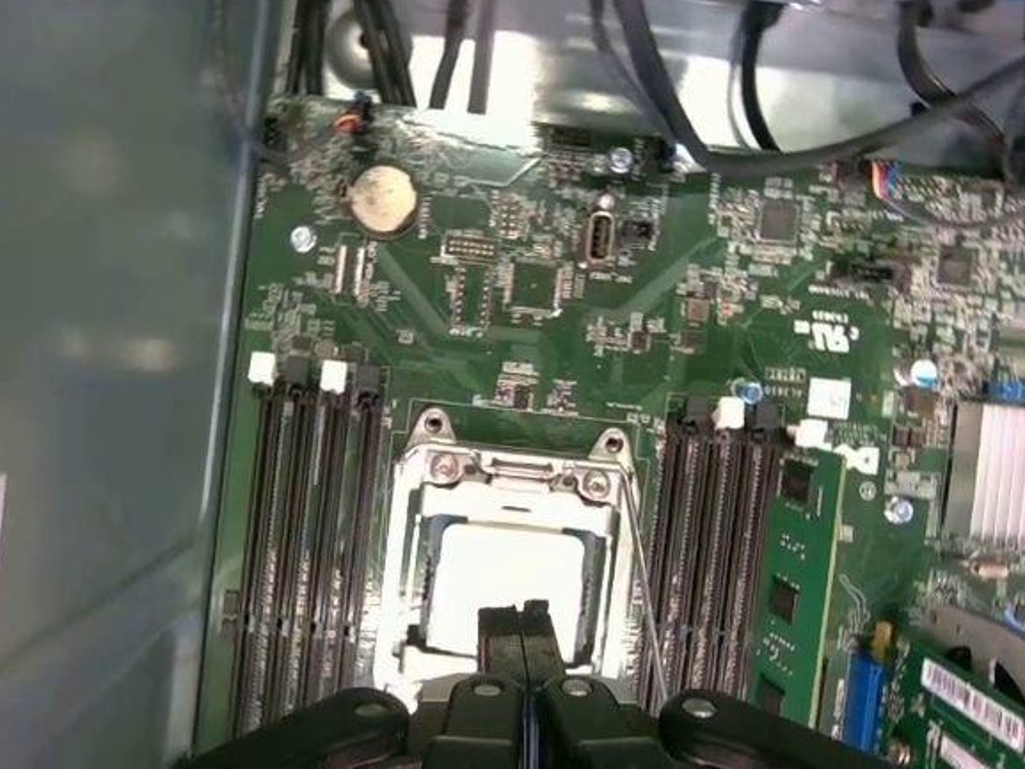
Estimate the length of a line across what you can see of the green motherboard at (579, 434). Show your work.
Actual span: about 22.9 cm
Endpoints: (229, 427), (982, 444)
Span in the image = sqrt((982 - 229)^2 + (444 - 427)^2) = 753 px
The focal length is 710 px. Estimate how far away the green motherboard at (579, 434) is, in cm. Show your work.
Depth = focal length * actual span / span in the image = 710 * 22.9 / 753 = 21.6 cm
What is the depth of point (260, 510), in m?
0.212
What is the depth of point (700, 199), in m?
0.219
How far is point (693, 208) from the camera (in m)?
0.219
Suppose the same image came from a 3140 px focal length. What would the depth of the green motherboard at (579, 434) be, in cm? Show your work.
Depth = focal length * actual span / span in the image = 3140 * 22.9 / 753 = 95.5 cm
